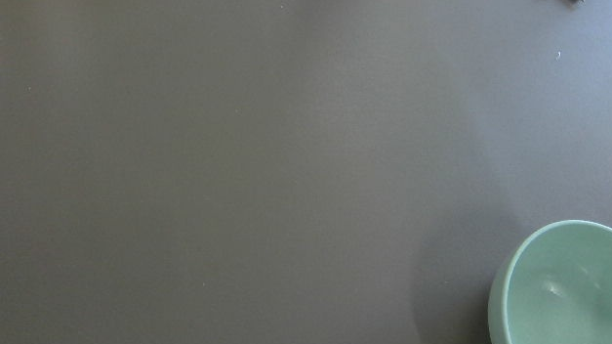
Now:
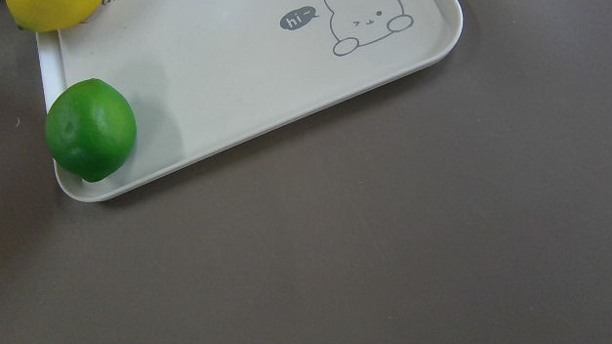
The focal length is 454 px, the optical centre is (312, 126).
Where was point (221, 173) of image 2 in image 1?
out of view
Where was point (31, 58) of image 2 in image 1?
out of view
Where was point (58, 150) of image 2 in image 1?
out of view
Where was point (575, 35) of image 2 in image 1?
[78, 109]
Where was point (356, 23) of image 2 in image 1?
out of view
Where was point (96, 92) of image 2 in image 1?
out of view
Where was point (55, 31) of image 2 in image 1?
out of view
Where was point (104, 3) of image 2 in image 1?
out of view
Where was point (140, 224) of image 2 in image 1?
out of view
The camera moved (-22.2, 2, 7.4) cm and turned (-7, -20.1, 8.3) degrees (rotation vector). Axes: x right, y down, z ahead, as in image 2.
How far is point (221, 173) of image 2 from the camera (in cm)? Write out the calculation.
Match in image 1: out of view, so can't triangulate
Depth ≈ 31.7 cm
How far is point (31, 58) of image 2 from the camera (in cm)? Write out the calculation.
Match in image 1: out of view, so can't triangulate
Depth ≈ 38.3 cm
